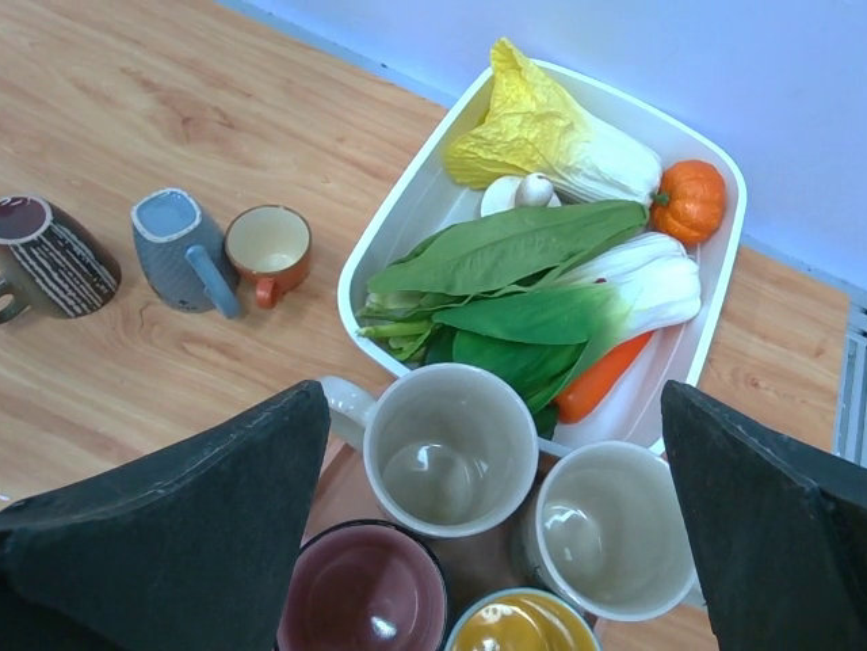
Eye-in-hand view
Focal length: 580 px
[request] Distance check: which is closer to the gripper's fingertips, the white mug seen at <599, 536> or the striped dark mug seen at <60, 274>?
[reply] the white mug
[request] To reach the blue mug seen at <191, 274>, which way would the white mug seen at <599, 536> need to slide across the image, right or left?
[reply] left
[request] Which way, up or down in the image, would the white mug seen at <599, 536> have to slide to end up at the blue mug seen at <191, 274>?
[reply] up
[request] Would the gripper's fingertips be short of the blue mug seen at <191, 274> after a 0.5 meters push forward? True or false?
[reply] false
